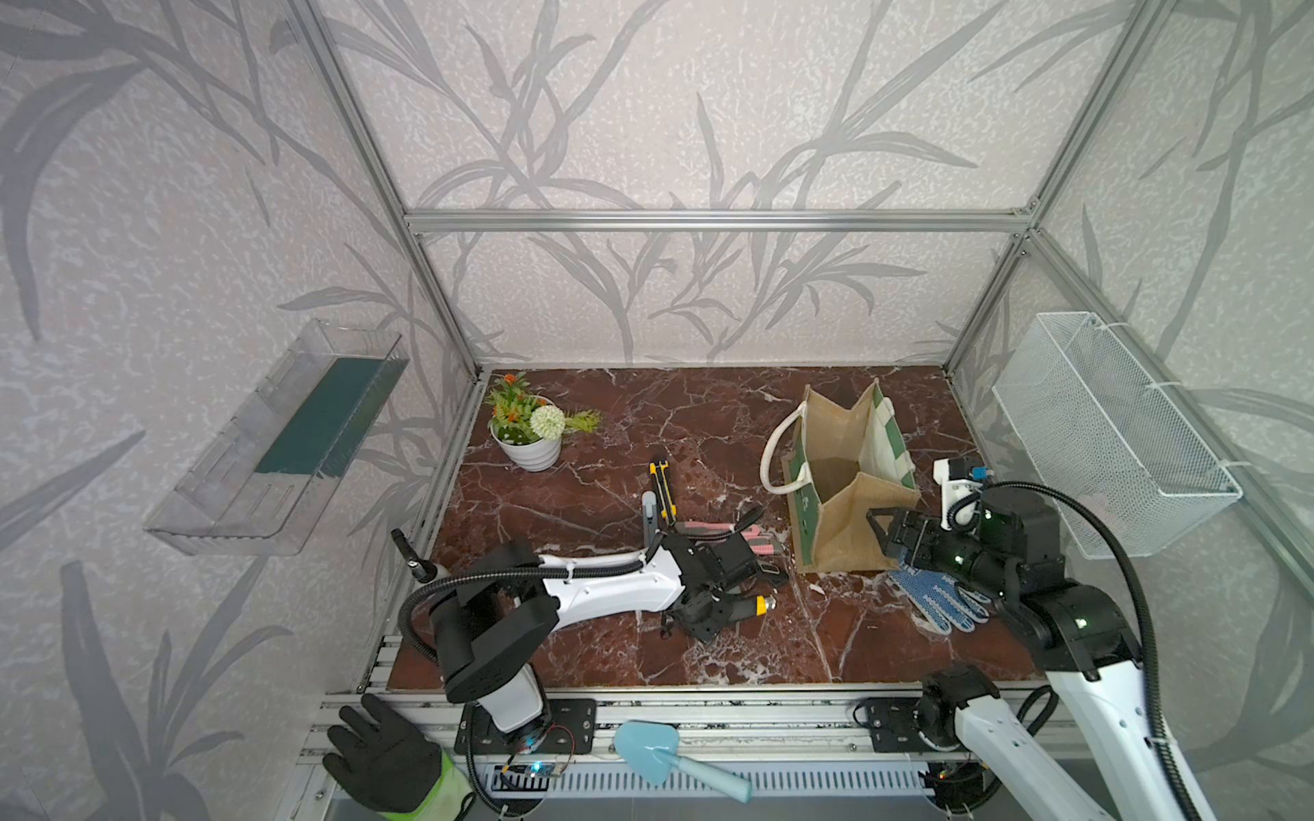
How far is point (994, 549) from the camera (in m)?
0.53
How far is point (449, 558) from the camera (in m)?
0.93
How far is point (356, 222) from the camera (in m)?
0.86
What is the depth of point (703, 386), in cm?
119.8
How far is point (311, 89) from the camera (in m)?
0.75
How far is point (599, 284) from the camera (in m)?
1.10
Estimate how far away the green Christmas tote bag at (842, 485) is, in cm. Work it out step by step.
Edges: (835, 400), (848, 570)
Real span ≈ 30.1 cm
Apparent span = sqrt((848 - 835)^2 + (570 - 400)^2) = 170 px
Focal length ≈ 500 px
Depth = focal length * real span / apparent span = 500 * 30.1 / 170 = 88.5 cm
